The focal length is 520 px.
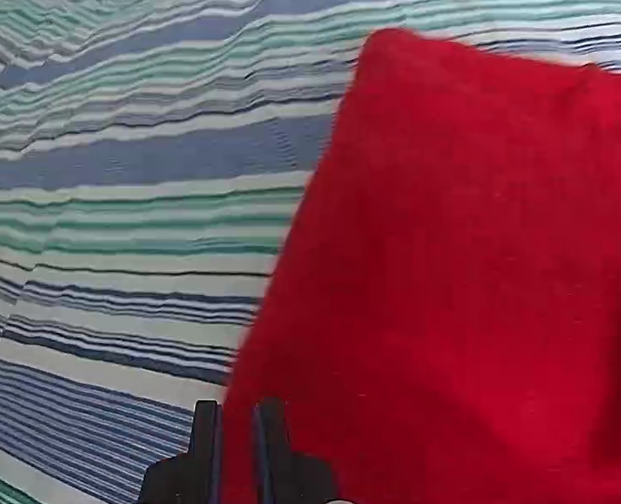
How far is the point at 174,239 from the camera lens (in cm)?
28.5

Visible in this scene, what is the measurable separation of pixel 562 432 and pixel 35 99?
60.2cm

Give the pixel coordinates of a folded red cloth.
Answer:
(502, 310)

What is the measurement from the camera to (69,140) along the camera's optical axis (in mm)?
424

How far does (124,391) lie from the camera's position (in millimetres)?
225

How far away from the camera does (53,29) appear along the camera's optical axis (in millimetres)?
673

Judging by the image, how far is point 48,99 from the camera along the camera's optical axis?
0.51 m

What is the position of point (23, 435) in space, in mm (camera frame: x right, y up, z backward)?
(-145, -94, -224)

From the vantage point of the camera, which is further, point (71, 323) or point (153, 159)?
point (153, 159)

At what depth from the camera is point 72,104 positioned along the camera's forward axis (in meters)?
0.47

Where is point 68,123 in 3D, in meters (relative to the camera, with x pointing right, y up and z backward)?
(-0.228, 0.127, -0.449)

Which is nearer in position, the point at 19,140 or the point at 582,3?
the point at 582,3

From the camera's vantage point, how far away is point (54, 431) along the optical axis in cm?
21.9

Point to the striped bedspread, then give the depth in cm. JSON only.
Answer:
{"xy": [72, 226], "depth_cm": 33.6}

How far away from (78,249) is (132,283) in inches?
2.76

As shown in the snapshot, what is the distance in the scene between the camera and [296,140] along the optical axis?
0.30m

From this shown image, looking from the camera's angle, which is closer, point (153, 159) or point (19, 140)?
point (153, 159)

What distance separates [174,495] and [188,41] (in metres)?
0.47

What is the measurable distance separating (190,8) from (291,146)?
1.137ft
